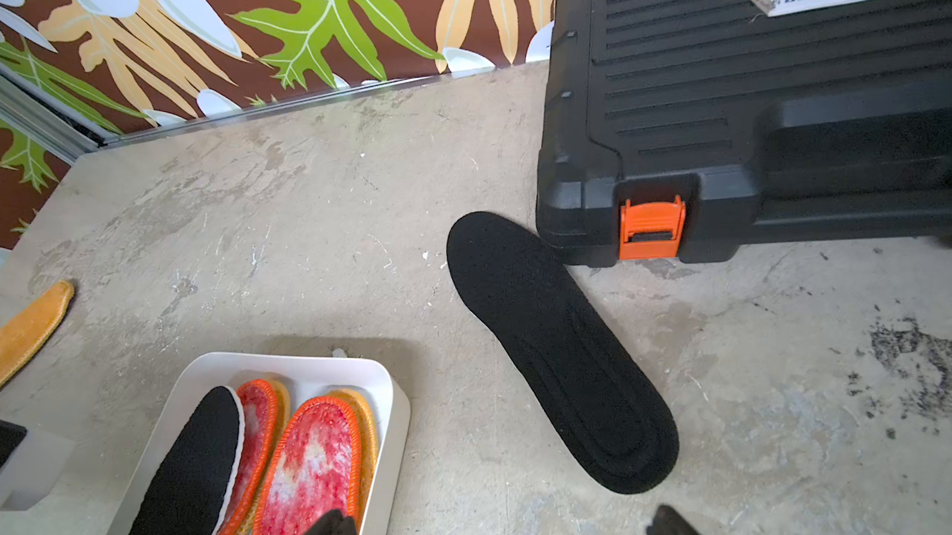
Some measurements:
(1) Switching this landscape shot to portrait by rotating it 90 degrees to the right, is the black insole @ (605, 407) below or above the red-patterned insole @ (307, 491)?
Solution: below
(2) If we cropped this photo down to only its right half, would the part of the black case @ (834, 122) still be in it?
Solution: yes
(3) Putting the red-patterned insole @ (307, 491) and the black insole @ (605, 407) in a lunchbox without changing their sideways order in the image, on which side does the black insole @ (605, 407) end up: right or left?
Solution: right
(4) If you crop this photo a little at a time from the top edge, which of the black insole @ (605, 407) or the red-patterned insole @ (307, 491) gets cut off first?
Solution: the black insole
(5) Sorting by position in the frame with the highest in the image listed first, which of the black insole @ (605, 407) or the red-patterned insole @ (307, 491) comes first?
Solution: the black insole
